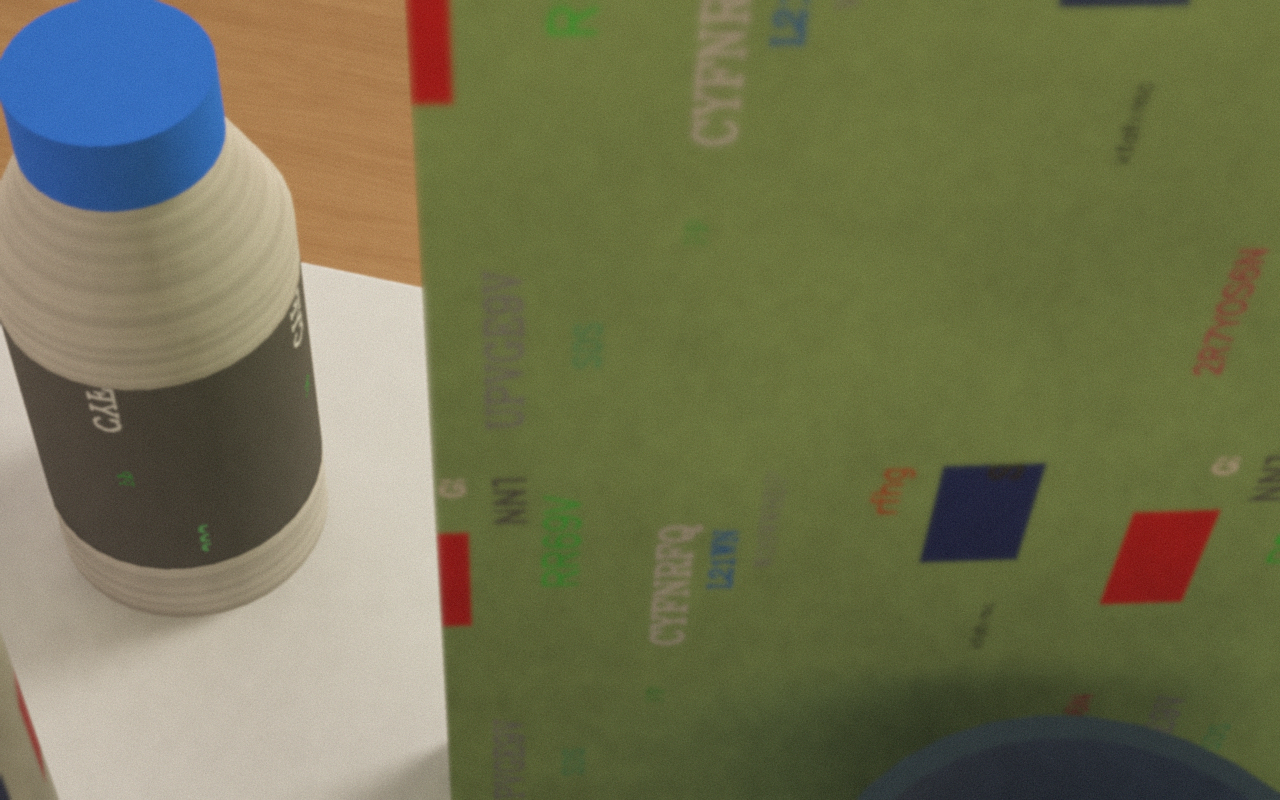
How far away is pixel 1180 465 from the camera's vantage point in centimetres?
23.2

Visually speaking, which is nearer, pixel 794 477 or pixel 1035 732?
pixel 794 477

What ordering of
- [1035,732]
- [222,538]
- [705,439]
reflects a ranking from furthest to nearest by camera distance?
[222,538]
[1035,732]
[705,439]

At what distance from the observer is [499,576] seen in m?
0.24

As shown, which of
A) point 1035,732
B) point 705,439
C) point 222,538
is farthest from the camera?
point 222,538

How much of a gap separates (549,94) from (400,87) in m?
1.44

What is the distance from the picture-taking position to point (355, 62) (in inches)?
63.52

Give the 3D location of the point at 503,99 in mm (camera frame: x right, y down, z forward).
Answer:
(-11, -25, 184)

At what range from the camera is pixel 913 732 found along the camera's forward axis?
27.3 cm

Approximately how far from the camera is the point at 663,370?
214 mm

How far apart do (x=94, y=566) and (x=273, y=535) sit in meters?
0.03

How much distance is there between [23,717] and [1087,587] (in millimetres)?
126

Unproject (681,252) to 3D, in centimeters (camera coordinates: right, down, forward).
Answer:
(0.4, -1.3, 20.1)

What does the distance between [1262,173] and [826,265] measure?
3.9 centimetres

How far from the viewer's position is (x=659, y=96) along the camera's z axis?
0.18m

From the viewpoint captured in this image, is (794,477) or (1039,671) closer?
(794,477)

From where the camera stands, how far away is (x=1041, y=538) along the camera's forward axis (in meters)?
0.24

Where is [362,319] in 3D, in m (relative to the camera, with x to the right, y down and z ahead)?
(-0.052, -0.015, 0.419)

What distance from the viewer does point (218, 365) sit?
33.0 centimetres

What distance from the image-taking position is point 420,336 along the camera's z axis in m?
0.42

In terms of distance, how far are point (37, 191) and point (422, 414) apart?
0.11m

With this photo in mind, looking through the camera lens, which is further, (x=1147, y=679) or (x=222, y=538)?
(x=222, y=538)

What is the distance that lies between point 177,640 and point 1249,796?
192 mm
